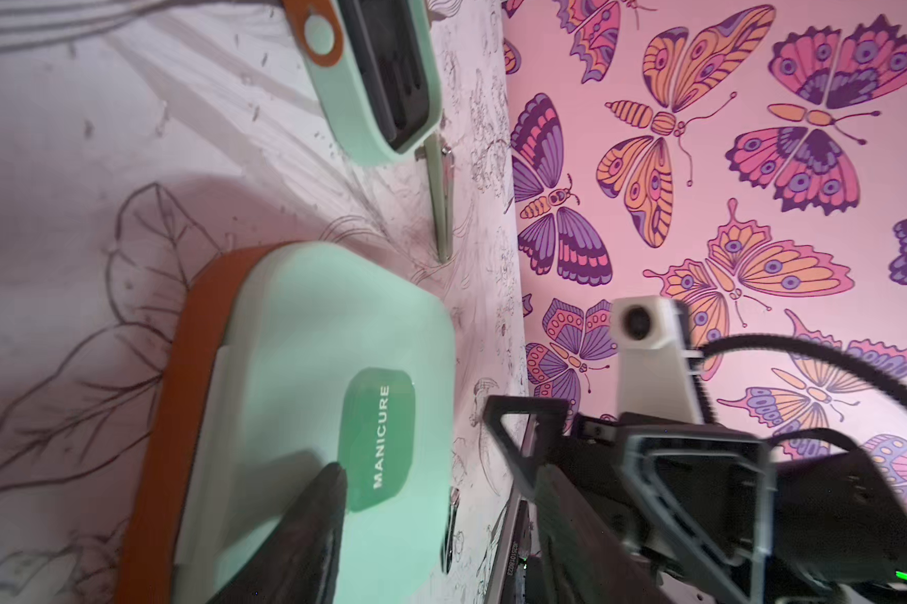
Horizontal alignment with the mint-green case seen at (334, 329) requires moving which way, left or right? left
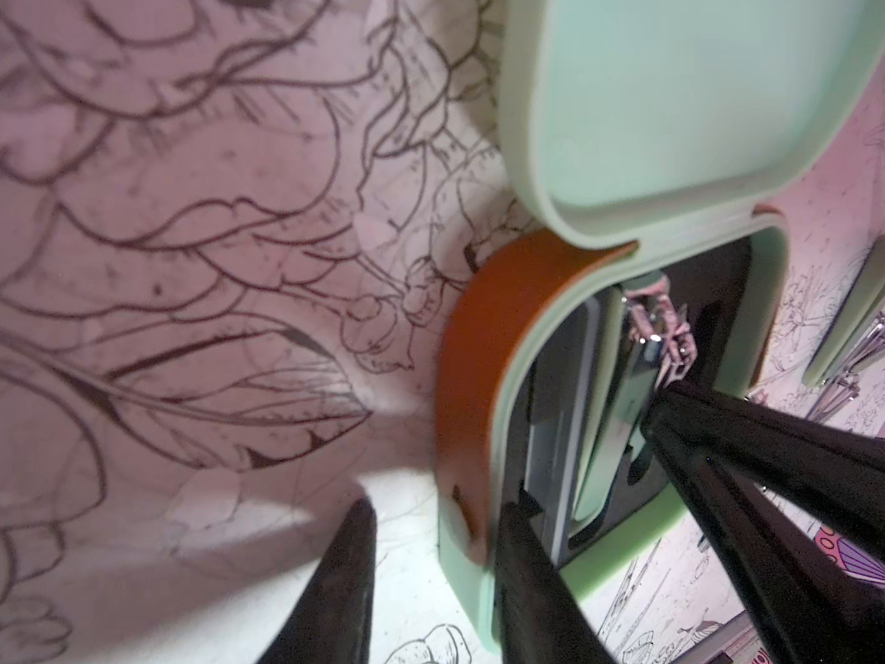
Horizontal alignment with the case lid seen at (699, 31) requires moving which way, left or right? right
